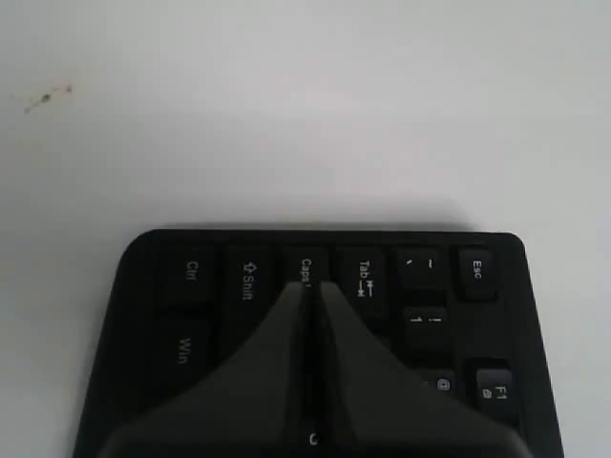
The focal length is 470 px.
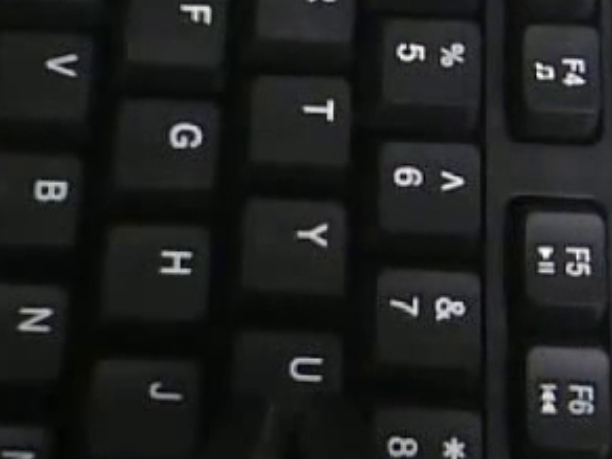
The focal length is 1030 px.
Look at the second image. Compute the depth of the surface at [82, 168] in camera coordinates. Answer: 5.7 inches.
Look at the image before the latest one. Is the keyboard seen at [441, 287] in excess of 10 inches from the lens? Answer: Nope.
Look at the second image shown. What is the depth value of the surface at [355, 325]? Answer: 5.5 inches.
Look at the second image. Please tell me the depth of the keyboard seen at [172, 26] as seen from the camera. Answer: 5.9 inches.
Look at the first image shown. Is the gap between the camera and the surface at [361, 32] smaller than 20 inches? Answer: Yep.
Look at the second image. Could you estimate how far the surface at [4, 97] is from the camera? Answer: 5.8 inches.
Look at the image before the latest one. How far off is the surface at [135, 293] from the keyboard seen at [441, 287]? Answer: 3.9 inches.
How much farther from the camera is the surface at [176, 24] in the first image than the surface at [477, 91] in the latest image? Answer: 2.4 inches.
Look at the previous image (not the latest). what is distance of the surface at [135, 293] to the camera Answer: 5.9 inches.
